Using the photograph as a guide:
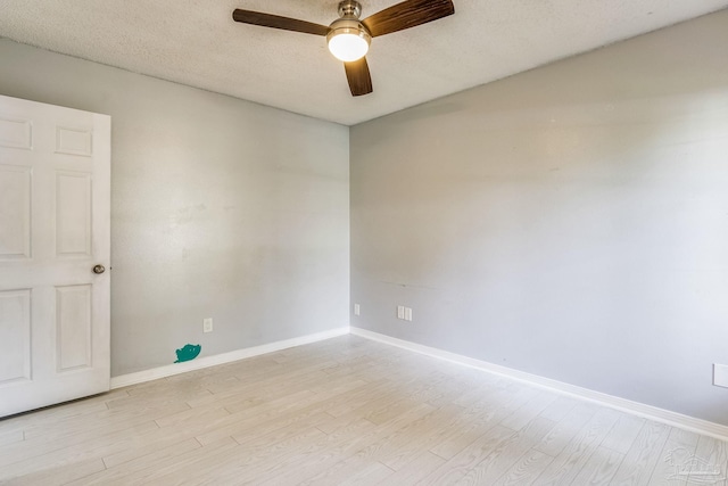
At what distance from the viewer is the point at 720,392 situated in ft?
6.71

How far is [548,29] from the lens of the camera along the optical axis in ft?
7.26

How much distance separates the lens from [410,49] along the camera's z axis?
8.01 ft

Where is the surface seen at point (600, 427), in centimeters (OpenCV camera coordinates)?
(143, 112, 217)

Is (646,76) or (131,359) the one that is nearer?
(646,76)

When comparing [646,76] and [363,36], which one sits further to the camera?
[646,76]

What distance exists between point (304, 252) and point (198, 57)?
199cm

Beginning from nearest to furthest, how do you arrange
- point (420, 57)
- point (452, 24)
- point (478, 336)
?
point (452, 24) < point (420, 57) < point (478, 336)

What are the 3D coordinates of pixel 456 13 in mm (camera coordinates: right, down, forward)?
(532, -1319, 2051)

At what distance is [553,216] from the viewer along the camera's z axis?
8.70ft

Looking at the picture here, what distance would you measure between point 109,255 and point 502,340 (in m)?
3.10

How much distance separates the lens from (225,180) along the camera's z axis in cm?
326

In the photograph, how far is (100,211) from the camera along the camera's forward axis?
2.53m

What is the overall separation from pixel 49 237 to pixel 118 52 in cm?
135

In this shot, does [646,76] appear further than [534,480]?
Yes

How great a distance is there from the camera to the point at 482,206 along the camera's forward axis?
306 centimetres

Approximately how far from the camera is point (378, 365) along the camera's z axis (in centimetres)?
319

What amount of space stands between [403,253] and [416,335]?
832 mm

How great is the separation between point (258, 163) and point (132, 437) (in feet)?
7.84

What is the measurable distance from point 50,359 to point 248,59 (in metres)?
2.43

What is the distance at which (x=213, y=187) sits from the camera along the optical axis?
3.19 meters

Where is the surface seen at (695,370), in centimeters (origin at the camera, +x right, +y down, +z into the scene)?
(197, 76, 212)

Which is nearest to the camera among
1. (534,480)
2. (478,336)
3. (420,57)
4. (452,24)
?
(534,480)
